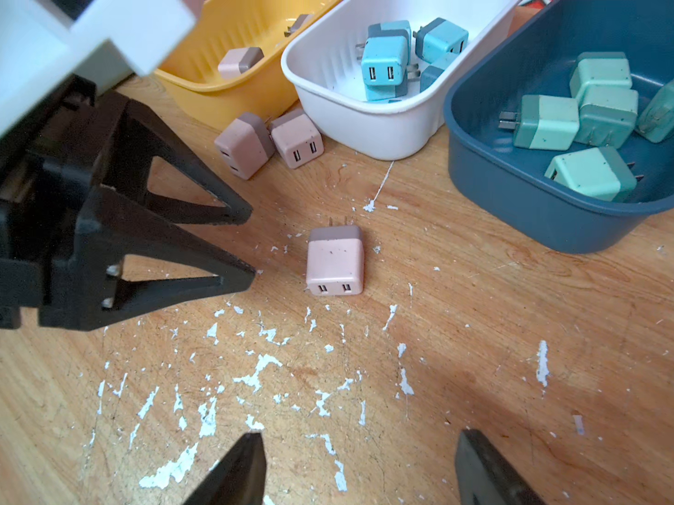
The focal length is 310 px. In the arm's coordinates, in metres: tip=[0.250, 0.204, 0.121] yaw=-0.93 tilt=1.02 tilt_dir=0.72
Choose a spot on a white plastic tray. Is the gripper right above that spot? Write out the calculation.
White plastic tray: pixel (383, 130)
Spot straight below the gripper: (381, 462)
Gap right in the picture ~ 0.010 m
Gap up in the picture ~ 0.226 m
Picture right, in the arm's axes = (cos(yaw), sin(yaw)) = (cos(-0.93), sin(-0.93)) = (0.598, -0.802)
Picture up, in the arm's axes = (-sin(yaw), cos(yaw)) = (0.802, 0.598)
Move = gap right * picture right + gap up * picture up = 0.010 * (0.598, -0.802) + 0.226 * (0.802, 0.598) = (0.187, 0.127) m
New position = tip + move = (0.250, 0.204) + (0.187, 0.127) = (0.437, 0.331) m
Distance to move = sqrt(0.187**2 + 0.127**2) = 0.226 m
Lined up (within 0.02 m)? 0.226 >= 0.02, so no
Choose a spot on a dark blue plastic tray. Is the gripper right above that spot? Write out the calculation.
Dark blue plastic tray: pixel (673, 35)
Spot straight below the gripper: (381, 462)
Gap right in the picture ~ 0.268 m
Gap up in the picture ~ 0.304 m
Picture right, in the arm's axes = (cos(yaw), sin(yaw)) = (cos(-0.93), sin(-0.93)) = (0.598, -0.802)
Picture up, in the arm's axes = (-sin(yaw), cos(yaw)) = (0.802, 0.598)
Move = gap right * picture right + gap up * picture up = 0.268 * (0.598, -0.802) + 0.304 * (0.802, 0.598) = (0.404, -0.033) m
New position = tip + move = (0.250, 0.204) + (0.404, -0.033) = (0.654, 0.171) m
Distance to move = sqrt(0.404**2 + (-0.033)**2) = 0.405 m
Lined up (within 0.02 m)? 0.405 >= 0.02, so no
